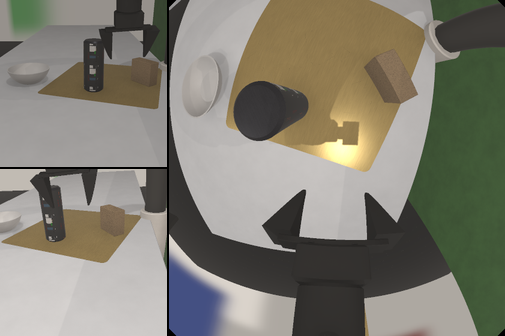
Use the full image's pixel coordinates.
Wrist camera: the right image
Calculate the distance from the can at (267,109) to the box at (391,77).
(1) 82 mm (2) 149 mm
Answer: (2)
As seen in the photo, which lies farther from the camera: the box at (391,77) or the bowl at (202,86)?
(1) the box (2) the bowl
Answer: (2)
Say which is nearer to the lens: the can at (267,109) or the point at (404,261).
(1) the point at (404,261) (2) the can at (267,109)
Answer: (2)
